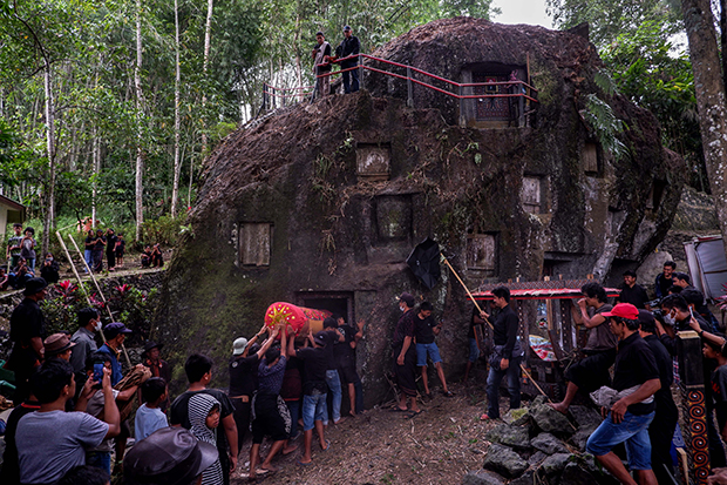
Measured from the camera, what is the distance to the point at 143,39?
21594 mm

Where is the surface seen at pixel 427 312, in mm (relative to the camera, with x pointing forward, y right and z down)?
(7945, 1213, 1336)

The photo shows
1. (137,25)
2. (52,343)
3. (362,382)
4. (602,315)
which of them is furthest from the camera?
(137,25)

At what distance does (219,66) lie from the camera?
2567 centimetres

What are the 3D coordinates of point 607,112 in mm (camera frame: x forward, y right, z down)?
(11367, 6641, -3536)

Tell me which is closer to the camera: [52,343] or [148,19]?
[52,343]

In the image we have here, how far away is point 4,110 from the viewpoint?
24.5 meters

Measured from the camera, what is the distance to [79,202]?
56.2ft

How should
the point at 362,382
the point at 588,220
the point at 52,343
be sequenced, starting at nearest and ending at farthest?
the point at 52,343, the point at 362,382, the point at 588,220

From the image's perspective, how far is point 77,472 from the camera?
304 centimetres

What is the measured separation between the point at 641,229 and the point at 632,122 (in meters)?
3.39

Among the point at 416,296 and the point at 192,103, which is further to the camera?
the point at 192,103

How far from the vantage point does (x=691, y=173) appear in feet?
67.6

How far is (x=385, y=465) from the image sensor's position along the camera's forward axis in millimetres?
6508

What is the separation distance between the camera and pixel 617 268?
1399cm

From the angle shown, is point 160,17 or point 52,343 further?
point 160,17

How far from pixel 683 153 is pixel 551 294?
1841 centimetres

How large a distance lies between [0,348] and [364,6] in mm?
19801

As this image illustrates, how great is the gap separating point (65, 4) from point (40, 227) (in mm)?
11641

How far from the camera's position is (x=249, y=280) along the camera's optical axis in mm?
9539

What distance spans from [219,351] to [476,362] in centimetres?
561

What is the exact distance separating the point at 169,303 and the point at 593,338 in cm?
826

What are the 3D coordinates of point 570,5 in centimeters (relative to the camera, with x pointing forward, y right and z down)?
(2234, 1105, -1265)
